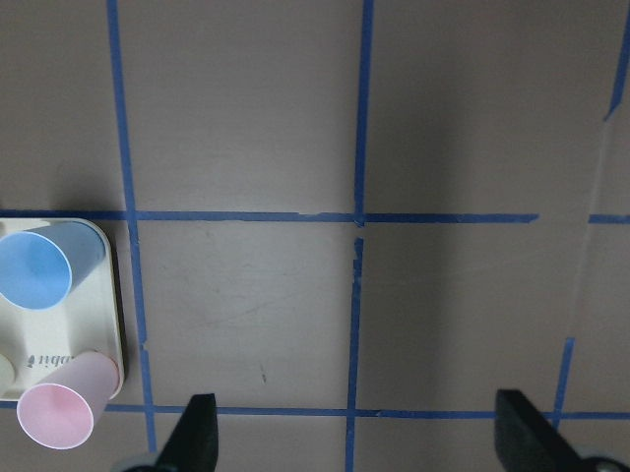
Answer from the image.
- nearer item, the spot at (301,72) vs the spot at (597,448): spot at (301,72)
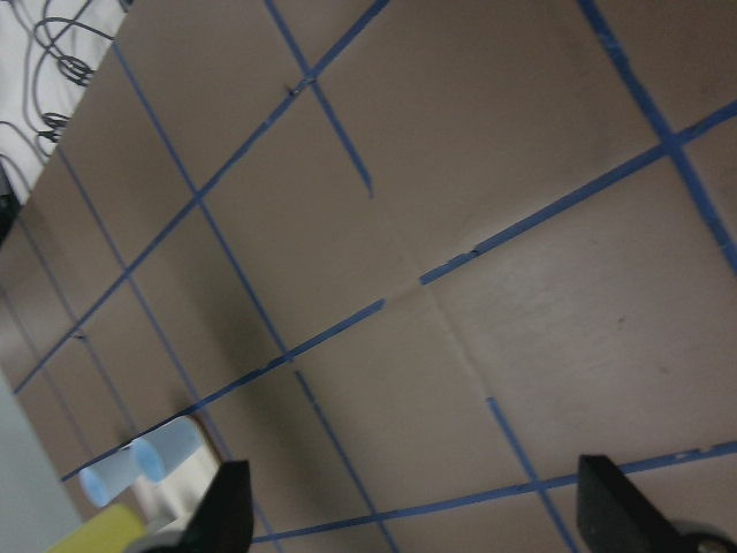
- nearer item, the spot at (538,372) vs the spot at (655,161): spot at (655,161)
